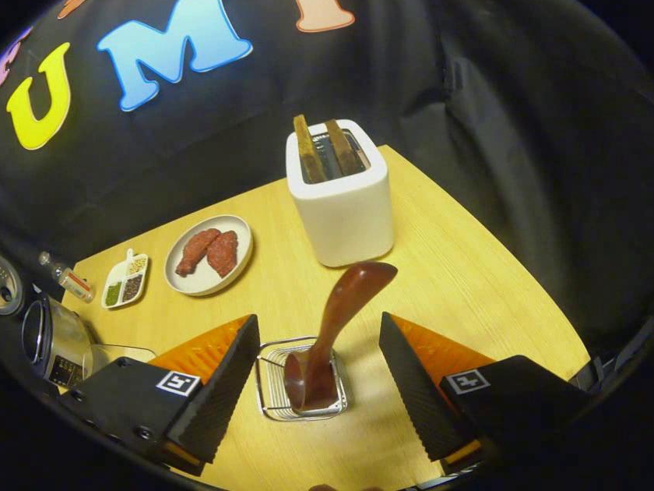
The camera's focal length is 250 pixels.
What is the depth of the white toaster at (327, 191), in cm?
28.6
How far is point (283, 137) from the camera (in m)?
0.590
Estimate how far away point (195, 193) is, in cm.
59.7
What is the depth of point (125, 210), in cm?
54.2
